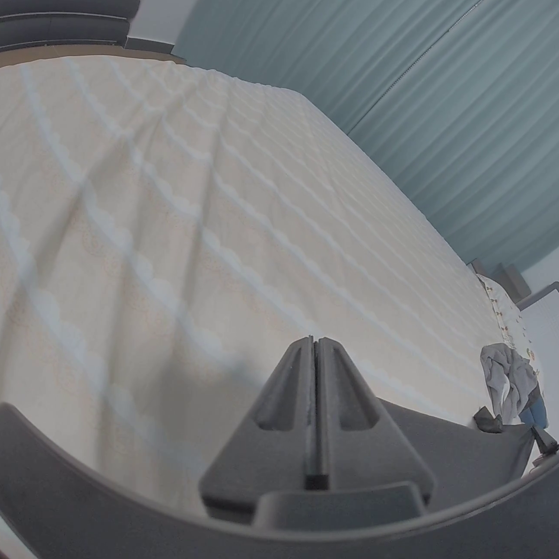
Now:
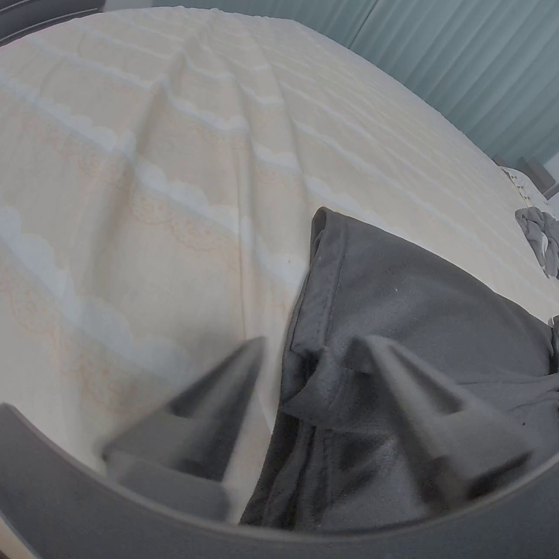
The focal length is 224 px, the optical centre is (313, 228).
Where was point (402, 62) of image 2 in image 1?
[400, 154]
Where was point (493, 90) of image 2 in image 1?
[486, 194]
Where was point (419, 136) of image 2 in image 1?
[389, 283]
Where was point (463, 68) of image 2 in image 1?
[460, 170]
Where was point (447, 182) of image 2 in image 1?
[403, 361]
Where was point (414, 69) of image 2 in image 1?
[411, 163]
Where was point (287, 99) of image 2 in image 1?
[203, 275]
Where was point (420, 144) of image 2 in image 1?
[385, 301]
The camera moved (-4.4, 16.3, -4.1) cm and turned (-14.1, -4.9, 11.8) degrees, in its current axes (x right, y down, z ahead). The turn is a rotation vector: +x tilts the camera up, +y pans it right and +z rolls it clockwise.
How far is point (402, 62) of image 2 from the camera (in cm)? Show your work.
Same point in image 1: (400, 154)
Lens distortion: too large to triangulate
Depth ≈ 114.2 cm
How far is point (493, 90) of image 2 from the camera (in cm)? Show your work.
Same point in image 1: (486, 194)
Lens distortion: too large to triangulate
Depth ≈ 105.6 cm
